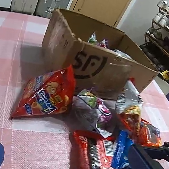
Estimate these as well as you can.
The camera sees the blue pack seen at <121, 154> at a depth of 0.226 meters.
Weighing the box seen at <94, 60> against the flat red packet seen at <92, 157> for camera distance, the nearer is the flat red packet.
The width of the red chip bag seen at <46, 96> is 0.072 meters.
Taking depth into account, the red chip bag seen at <46, 96> and the flat red packet seen at <92, 157> are 0.116 meters apart.
Going straight from the box seen at <94, 60> to the blue pack seen at <121, 154> covers 0.173 meters.
